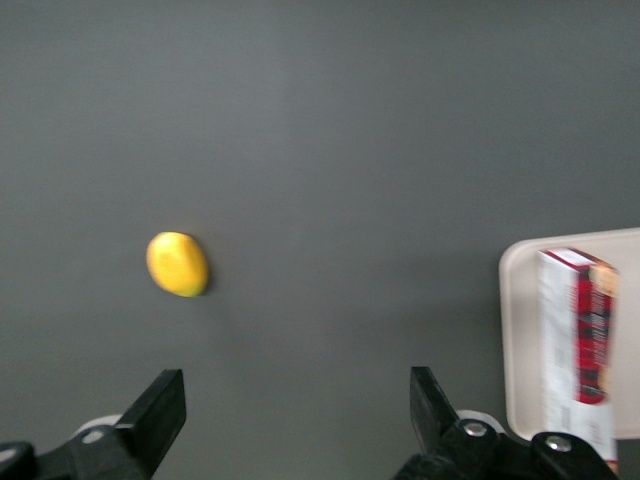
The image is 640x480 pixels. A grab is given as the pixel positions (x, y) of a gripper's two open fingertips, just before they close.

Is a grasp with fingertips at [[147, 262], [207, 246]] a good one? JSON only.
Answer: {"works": true}

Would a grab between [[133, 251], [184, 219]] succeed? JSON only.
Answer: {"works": false, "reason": "slips"}

